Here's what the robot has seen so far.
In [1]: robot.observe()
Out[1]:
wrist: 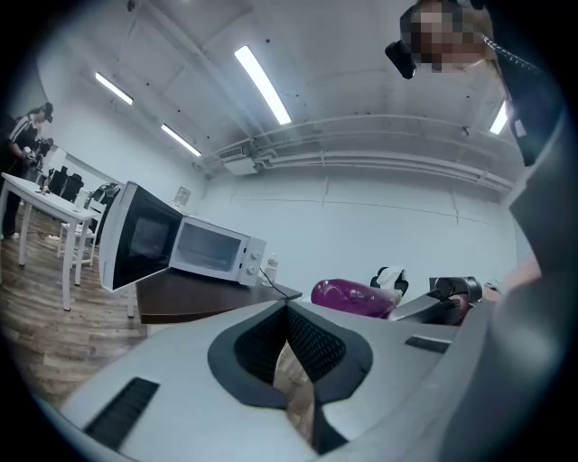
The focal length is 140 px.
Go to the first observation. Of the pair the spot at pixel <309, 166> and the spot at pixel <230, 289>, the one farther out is the spot at pixel <309, 166>.
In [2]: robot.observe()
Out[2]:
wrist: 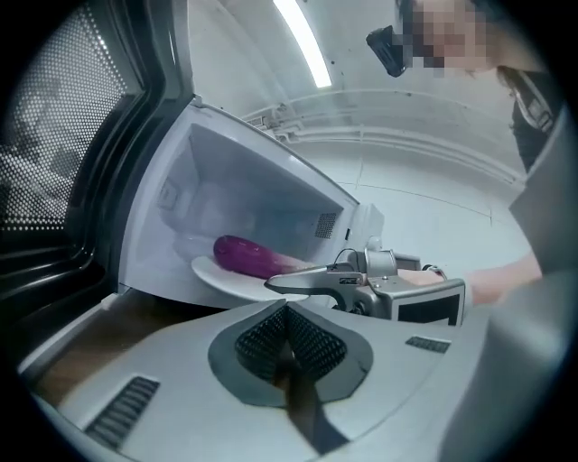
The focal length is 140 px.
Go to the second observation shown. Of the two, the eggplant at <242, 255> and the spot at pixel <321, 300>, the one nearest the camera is the eggplant at <242, 255>.
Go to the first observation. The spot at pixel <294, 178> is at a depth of 2.97 m.
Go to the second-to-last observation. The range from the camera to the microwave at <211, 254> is 0.59 m.
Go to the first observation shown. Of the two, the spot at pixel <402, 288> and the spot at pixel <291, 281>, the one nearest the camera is the spot at pixel <402, 288>.
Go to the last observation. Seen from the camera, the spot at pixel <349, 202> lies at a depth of 0.26 m.
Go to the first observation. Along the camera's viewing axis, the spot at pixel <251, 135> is 2.69 m out.
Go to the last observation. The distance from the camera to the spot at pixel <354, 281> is 0.12 m.
